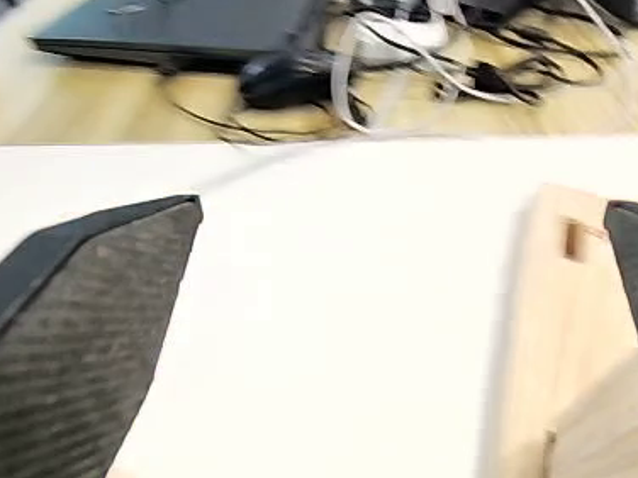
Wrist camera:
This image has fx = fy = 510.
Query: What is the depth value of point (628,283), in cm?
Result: 8.4 cm.
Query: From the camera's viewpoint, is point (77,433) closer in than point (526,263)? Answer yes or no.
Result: yes
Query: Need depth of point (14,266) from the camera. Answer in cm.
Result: I'd say 7.0 cm.
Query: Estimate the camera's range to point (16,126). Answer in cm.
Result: Its depth is about 45.2 cm.
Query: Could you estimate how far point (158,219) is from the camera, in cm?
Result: 9.0 cm or so.
